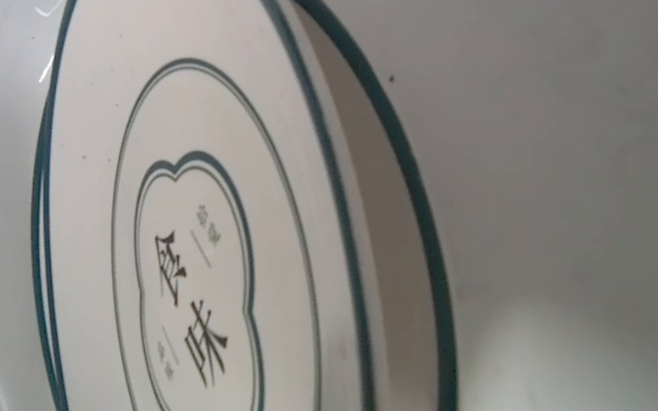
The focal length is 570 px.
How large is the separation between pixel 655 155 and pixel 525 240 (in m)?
0.027

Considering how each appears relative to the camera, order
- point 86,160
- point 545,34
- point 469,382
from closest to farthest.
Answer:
point 545,34, point 469,382, point 86,160

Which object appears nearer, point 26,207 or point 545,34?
point 545,34

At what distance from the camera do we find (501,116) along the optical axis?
109 millimetres

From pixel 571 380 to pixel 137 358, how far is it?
130mm

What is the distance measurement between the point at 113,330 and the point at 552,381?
0.457ft

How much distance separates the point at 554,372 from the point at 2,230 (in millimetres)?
202

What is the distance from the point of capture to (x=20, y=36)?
0.214 metres

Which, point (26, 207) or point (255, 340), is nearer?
point (255, 340)

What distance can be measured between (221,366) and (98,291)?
0.066 m

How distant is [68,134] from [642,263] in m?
0.170

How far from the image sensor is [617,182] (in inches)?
3.85

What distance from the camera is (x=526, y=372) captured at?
0.114 metres

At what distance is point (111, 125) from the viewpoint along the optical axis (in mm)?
172

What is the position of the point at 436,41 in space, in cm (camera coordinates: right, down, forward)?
(2.2, -3.2, 11.5)

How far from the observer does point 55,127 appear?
0.193m

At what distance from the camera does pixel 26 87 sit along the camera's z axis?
22.7 cm

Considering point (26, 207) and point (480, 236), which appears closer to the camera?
point (480, 236)

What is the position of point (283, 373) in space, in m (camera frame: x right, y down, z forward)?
(-0.010, 0.035, 0.134)

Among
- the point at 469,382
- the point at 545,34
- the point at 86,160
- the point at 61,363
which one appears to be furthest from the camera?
the point at 61,363

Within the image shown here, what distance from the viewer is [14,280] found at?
0.727 feet

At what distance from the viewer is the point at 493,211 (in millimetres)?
113

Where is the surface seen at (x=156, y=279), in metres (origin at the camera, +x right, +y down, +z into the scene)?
(-0.050, 0.019, 0.171)
